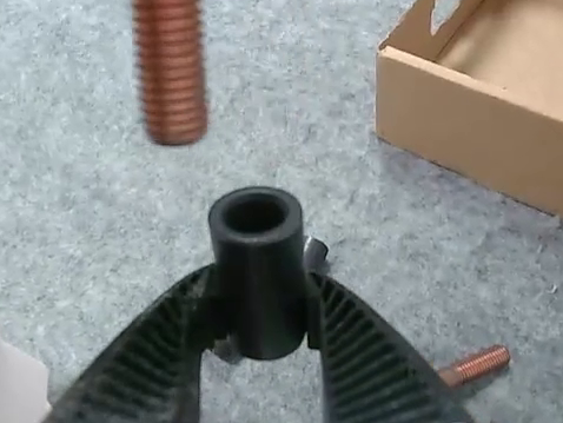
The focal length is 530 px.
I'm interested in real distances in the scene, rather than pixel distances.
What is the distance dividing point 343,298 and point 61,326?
0.211m

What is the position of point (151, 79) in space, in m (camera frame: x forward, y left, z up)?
(0.071, 0.017, 0.017)

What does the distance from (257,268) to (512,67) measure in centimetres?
28.4

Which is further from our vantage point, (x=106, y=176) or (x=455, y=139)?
(x=106, y=176)

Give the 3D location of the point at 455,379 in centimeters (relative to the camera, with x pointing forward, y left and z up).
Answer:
(22.5, -7.4, -7.1)

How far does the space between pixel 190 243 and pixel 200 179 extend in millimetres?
43

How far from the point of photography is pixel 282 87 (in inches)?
13.83

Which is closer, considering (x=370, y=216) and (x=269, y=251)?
(x=269, y=251)

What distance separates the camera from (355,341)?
105 mm

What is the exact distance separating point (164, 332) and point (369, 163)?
21.6cm

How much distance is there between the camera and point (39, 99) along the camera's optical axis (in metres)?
0.387

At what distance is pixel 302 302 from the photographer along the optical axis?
0.406 ft

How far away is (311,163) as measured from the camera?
311 mm

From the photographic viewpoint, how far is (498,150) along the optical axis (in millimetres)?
257

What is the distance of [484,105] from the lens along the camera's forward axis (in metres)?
0.241

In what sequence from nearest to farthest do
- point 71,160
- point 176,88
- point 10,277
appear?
point 176,88
point 10,277
point 71,160

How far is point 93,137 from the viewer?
0.356 m

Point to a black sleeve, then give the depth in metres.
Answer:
[257, 270], 0.112 metres
